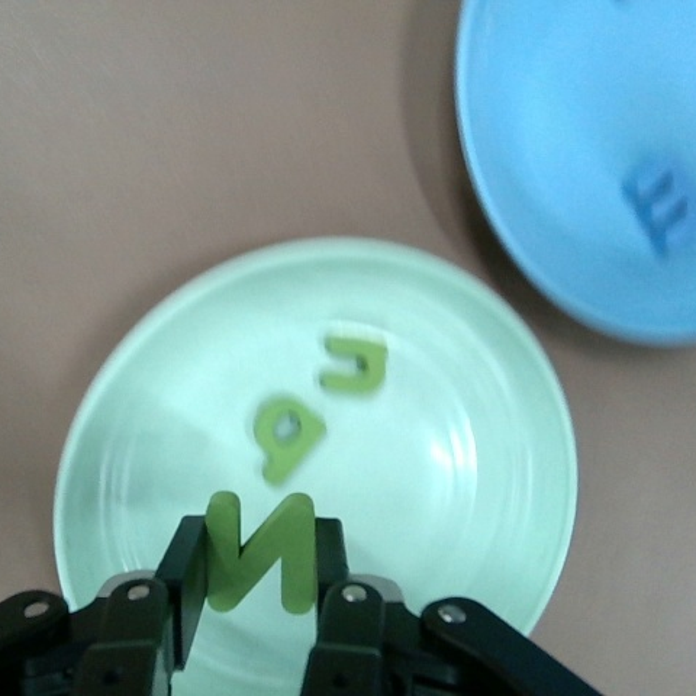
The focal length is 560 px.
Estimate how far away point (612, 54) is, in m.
0.23
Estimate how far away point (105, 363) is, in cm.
20.8
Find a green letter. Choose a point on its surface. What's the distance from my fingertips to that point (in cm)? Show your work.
Where the fingertips would meet: pixel (260, 566), depth ~ 16.4 cm
Green letter: pixel (238, 566), depth ~ 14.9 cm
Ahead = object depth - fingertip depth = 14.9 - 16.4 = -1.5 cm
Right of the fingertips ~ -0.5 cm
Down from the fingertips ~ -0.6 cm
Straight-line distance = sqrt(ahead**2 + right**2 + down**2) = sqrt((-1.5)**2 + (-0.5)**2 + (-0.6)**2) = 1.7 cm
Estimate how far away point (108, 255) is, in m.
0.20
